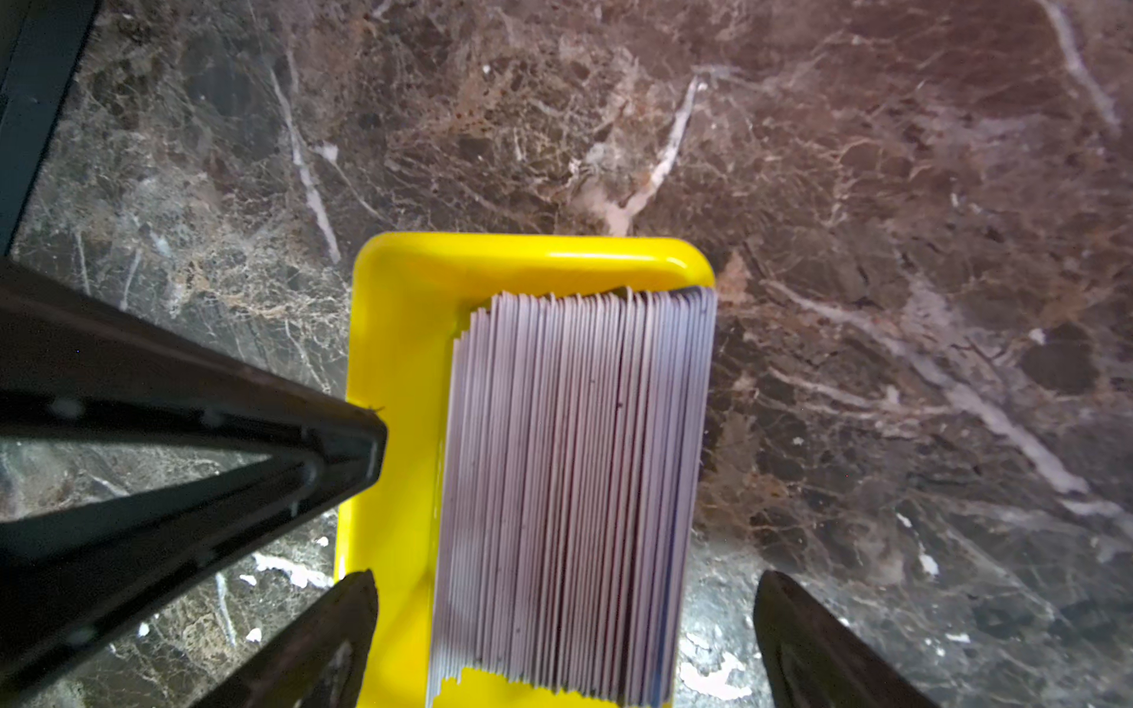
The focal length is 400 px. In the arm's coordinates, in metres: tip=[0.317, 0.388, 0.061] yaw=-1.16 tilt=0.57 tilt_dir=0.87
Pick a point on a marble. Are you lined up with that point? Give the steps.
Marble: pixel (891, 160)
Spot straight below the gripper: (558, 594)
Offset right in the picture ≈ 0.089 m
Offset up in the picture ≈ 0.106 m
Picture right, in the arm's axes = (cos(yaw), sin(yaw)) = (cos(-1.16), sin(-1.16)) = (0.399, -0.917)
Picture up, in the arm's axes = (-sin(yaw), cos(yaw)) = (0.917, 0.399)
Move = offset right * picture right + offset up * picture up = 0.089 * (0.399, -0.917) + 0.106 * (0.917, 0.399) = (0.133, -0.039) m
Target = tip + move = (0.317, 0.388) + (0.133, -0.039) = (0.450, 0.349) m
Distance to move = sqrt(0.133^2 + (-0.039)^2) = 0.139 m
Lined up (within 0.02 m)? 0.139 >= 0.02, so no
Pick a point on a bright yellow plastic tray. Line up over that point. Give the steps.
Bright yellow plastic tray: pixel (426, 278)
Spot straight below the gripper: (558, 594)
Offset right in the picture ≈ -0.043 m
Offset up in the picture ≈ 0.076 m
Picture right, in the arm's axes = (cos(yaw), sin(yaw)) = (cos(-1.16), sin(-1.16)) = (0.399, -0.917)
Picture up, in the arm's axes = (-sin(yaw), cos(yaw)) = (0.917, 0.399)
Move = offset right * picture right + offset up * picture up = -0.043 * (0.399, -0.917) + 0.076 * (0.917, 0.399) = (0.053, 0.070) m
Target = tip + move = (0.317, 0.388) + (0.053, 0.070) = (0.370, 0.458) m
Distance to move = sqrt(0.053^2 + 0.070^2) = 0.088 m
Already lined up (within 0.02 m)? 0.088 >= 0.02, so no
